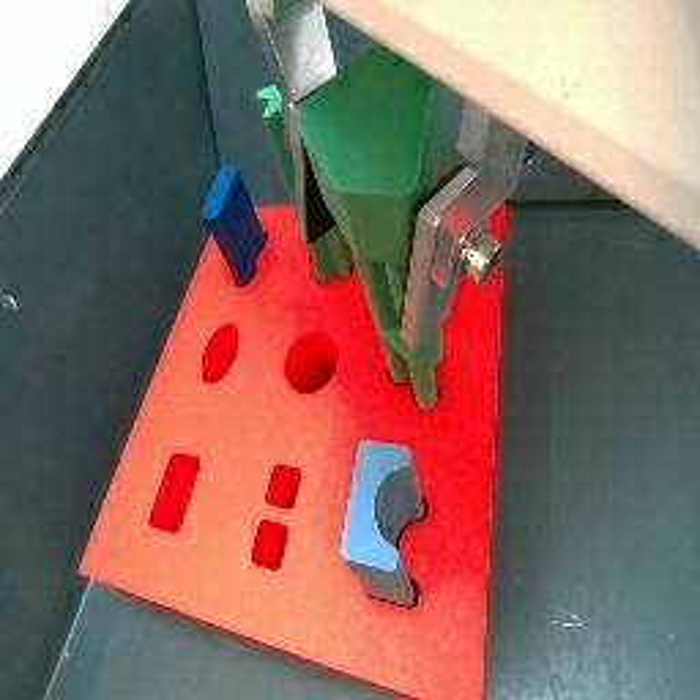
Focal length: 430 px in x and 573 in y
Prompt: Given the spot at column 422, row 359 and the spot at column 277, row 425, return the one closer to the camera. Tell me briefly.
Response: The spot at column 422, row 359, it seems.

Prompt: distance camera the spot at column 559, row 299
Use m. Tell me briefly.
Response: Depth: 0.305m.

Prompt: Is the spot at column 28, row 466 at less than 0.22m from the camera?
Response: No

Prompt: The spot at column 556, row 622: less than 0.1m from camera?
Response: No

Prompt: i need the depth for the spot at column 61, row 110
Use m. Tell me briefly.
Response: Depth: 0.306m.

